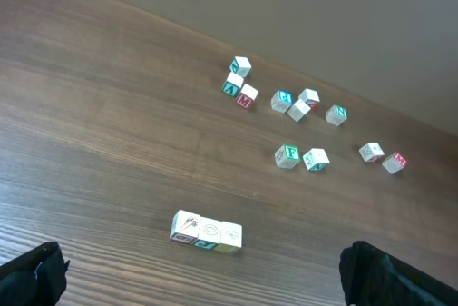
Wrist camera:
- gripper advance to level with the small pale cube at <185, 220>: 224 mm.
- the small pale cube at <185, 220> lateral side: Left.
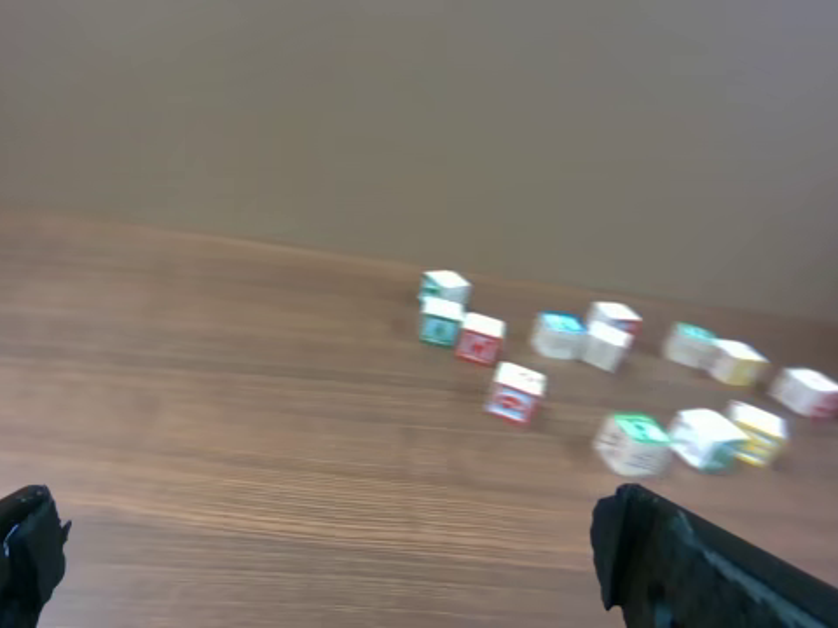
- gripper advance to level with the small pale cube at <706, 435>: 241 mm.
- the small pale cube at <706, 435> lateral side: Right.
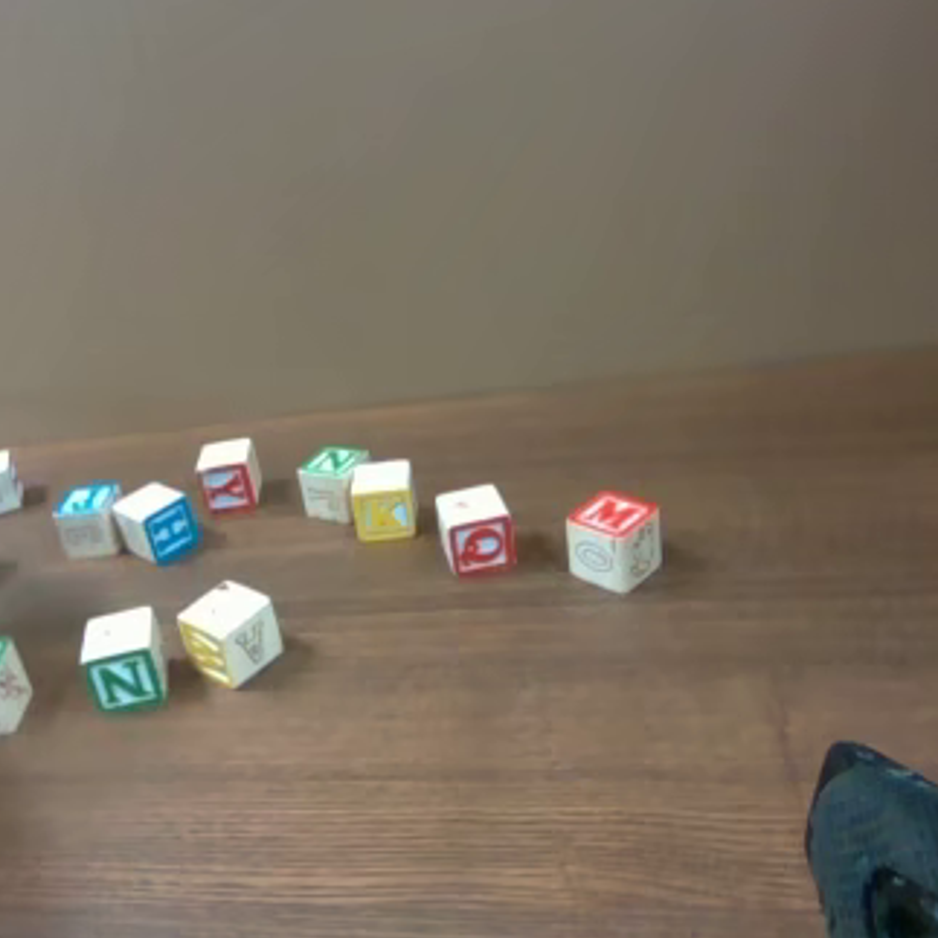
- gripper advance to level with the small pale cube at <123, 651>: 242 mm.
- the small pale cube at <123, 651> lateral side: Left.
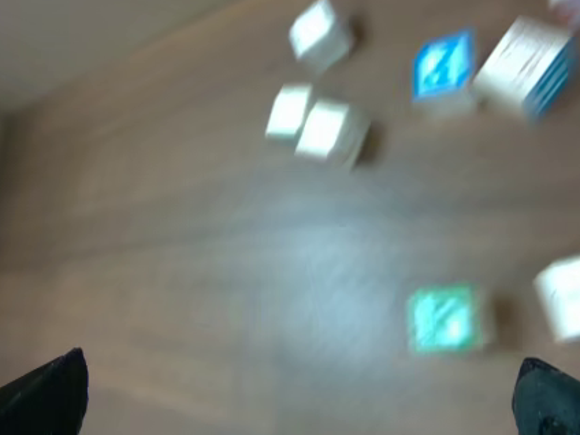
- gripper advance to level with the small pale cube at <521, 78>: 159 mm.
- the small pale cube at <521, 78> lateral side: Right.
